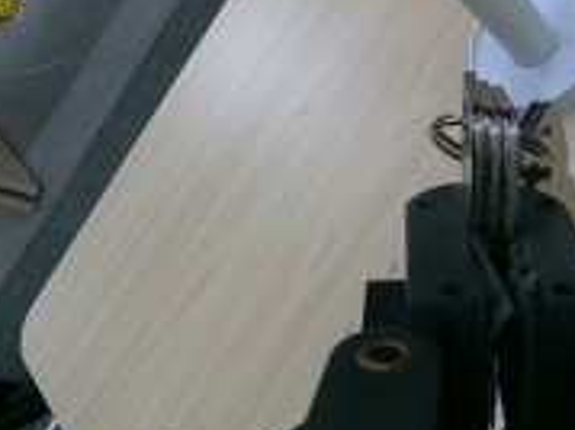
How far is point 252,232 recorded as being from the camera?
364mm

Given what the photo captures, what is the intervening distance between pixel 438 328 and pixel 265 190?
0.951 ft

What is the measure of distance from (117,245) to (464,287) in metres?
0.37

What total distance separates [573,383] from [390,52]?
10.97 inches

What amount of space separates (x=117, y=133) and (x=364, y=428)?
1.54 m

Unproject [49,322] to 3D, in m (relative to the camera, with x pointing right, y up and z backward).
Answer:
(-0.138, -0.063, -0.449)

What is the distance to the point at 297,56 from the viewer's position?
0.38 metres

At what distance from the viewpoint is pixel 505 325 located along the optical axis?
3.28 inches

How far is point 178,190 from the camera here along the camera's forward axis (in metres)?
0.41

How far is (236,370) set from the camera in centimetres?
34.7

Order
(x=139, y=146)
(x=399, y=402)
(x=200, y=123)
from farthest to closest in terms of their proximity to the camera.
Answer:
(x=139, y=146), (x=200, y=123), (x=399, y=402)

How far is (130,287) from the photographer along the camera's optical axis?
0.41 metres

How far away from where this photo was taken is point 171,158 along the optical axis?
0.42 metres

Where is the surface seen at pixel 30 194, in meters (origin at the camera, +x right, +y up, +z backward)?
(-0.547, 0.048, -1.645)

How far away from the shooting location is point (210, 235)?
1.254 ft

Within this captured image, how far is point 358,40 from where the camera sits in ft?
1.15

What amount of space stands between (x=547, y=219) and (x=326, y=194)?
240 millimetres

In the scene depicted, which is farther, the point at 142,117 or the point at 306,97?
the point at 142,117

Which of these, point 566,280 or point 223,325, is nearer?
point 566,280

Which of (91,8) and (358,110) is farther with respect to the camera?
(91,8)

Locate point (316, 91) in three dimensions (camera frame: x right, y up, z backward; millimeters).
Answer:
(16, 64, -361)

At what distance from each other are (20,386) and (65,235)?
0.33 metres

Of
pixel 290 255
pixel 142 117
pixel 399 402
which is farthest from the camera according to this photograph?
pixel 142 117
